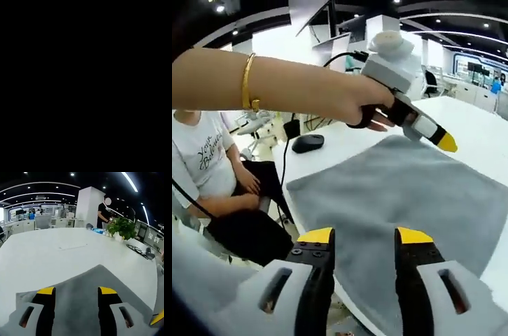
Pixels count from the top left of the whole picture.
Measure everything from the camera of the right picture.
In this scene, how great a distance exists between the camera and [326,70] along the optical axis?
0.131 m

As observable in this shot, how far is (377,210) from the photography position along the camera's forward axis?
9.27 inches

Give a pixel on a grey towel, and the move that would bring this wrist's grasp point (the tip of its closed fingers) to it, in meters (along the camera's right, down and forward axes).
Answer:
(410, 196), offset (0.096, 0.001, 0.117)

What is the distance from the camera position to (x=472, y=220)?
0.164 metres

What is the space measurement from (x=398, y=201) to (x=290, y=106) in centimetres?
22.2

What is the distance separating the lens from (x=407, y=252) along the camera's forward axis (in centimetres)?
7.0

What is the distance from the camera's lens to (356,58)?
161 mm

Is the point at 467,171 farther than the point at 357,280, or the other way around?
the point at 467,171

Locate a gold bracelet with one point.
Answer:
(245, 81)

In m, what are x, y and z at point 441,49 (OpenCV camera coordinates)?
(4.051, -5.079, 3.547)

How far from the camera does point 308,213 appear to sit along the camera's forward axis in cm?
25.6

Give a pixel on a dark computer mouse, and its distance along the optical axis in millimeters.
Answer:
(308,142), 407 millimeters

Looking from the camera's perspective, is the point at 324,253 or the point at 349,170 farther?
the point at 349,170

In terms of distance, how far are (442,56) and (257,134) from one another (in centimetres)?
720.9

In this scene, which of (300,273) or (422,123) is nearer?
(300,273)

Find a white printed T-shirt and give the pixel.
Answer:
(207, 171)

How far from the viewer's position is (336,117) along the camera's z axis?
0.161 metres

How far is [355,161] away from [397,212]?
0.163 metres

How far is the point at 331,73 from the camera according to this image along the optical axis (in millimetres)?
132

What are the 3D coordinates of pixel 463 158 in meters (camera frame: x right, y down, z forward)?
(0.320, -0.023, 0.287)

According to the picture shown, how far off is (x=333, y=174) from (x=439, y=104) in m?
0.753
